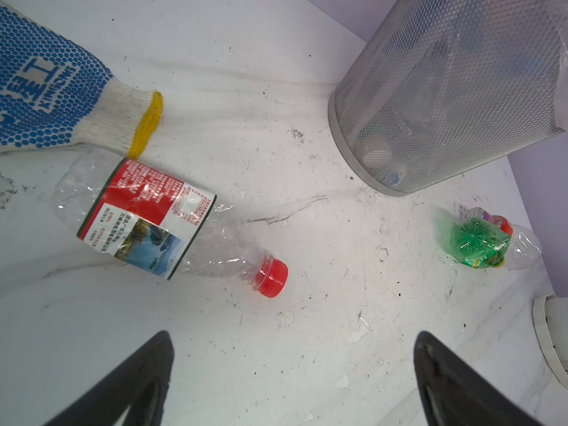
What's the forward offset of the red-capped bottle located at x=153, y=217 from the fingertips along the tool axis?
8.9 cm
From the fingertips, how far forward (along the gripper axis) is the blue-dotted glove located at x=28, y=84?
16.1 cm
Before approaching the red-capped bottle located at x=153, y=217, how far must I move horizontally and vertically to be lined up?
left by 9.9 cm; up by 0.6 cm
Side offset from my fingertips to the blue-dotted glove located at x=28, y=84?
left by 21.9 cm
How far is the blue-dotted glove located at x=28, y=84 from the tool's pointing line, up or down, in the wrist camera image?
up by 8.5 cm
